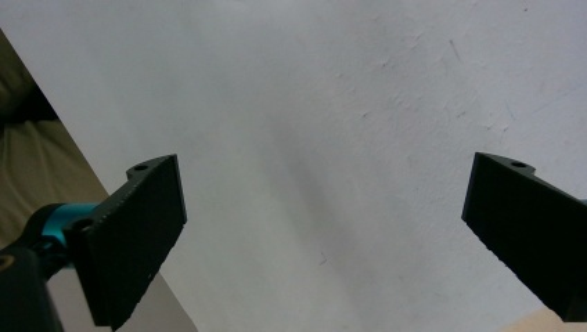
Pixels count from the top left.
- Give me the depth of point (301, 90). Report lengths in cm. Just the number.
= 18.7
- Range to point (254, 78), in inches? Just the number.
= 7.3
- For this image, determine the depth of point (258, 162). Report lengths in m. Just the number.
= 0.191
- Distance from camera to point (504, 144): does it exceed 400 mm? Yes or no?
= no
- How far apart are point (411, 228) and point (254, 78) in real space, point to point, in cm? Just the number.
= 13.9
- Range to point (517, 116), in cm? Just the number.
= 18.8
